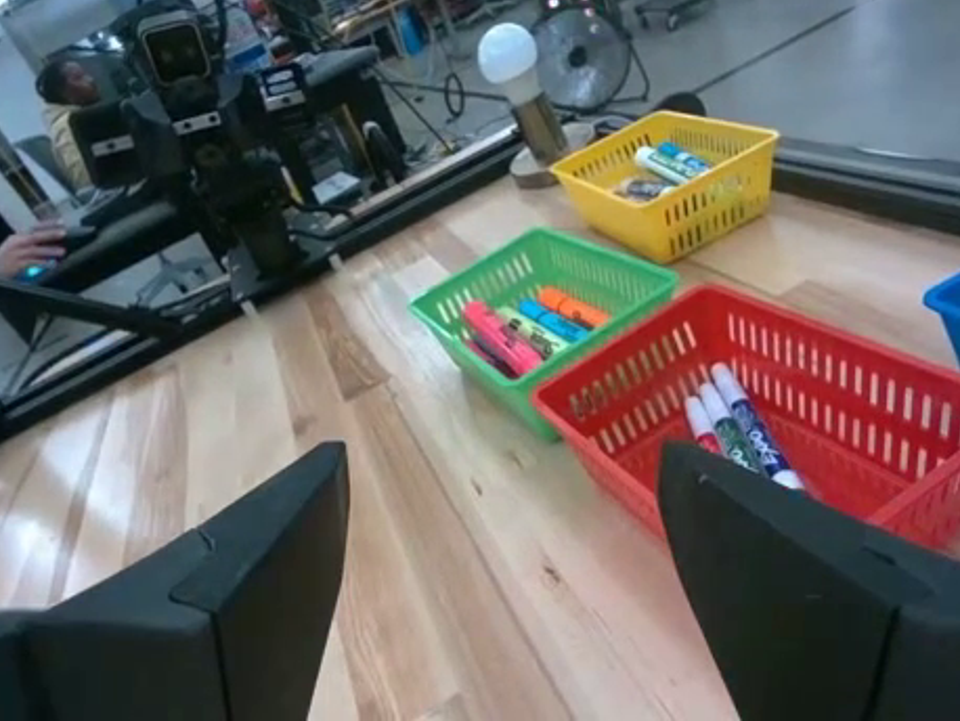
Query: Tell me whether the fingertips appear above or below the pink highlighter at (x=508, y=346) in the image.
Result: Below.
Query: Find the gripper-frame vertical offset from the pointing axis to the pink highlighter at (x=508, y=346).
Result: Down by 0.091 meters.
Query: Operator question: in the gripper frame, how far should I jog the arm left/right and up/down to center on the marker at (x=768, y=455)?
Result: Right by 0.131 meters, down by 0.091 meters.
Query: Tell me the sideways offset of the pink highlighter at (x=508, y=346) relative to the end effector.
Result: Right by 0.031 meters.
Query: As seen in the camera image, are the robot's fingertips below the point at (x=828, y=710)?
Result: No.
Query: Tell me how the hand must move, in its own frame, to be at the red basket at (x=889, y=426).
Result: Right by 0.168 meters, down by 0.068 meters, forward by 0.145 meters.
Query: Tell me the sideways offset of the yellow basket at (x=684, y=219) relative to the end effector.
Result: Right by 0.155 meters.
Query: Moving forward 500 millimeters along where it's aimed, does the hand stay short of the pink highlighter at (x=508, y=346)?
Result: No.
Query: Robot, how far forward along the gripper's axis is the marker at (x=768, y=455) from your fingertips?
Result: 0.161 meters.
